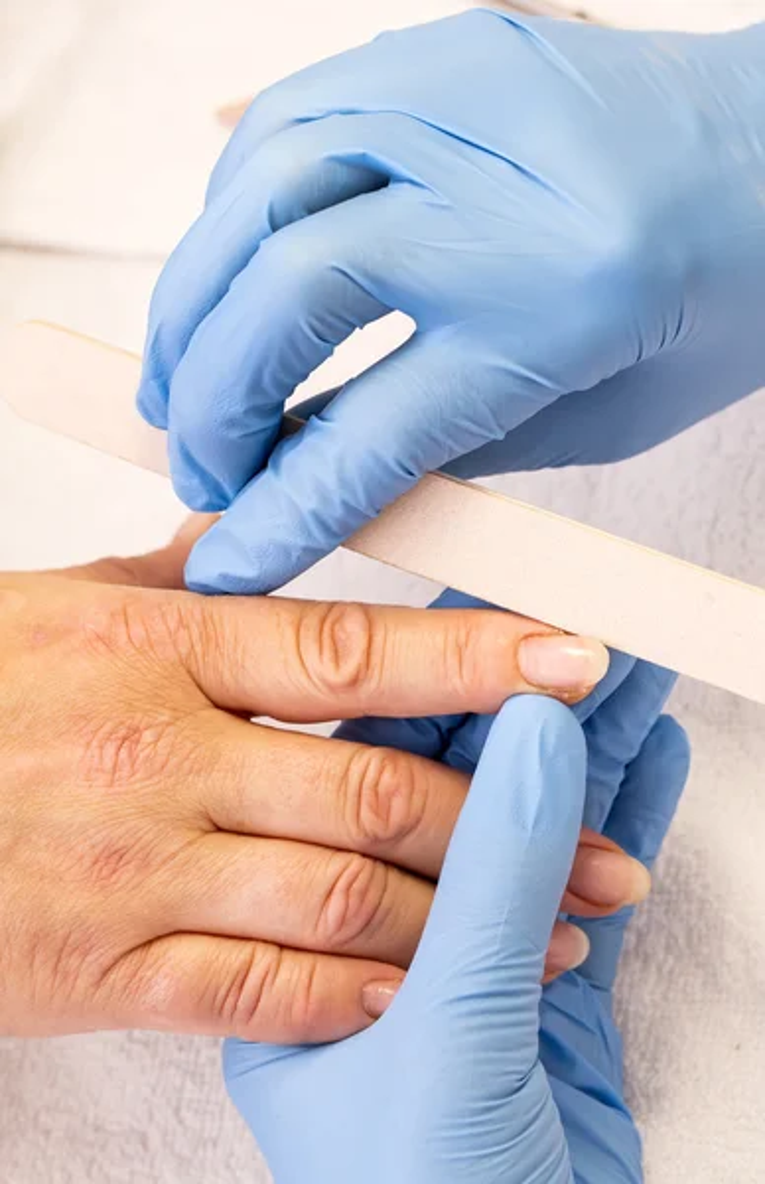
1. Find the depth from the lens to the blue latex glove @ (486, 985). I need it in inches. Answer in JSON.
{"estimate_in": 9.7}
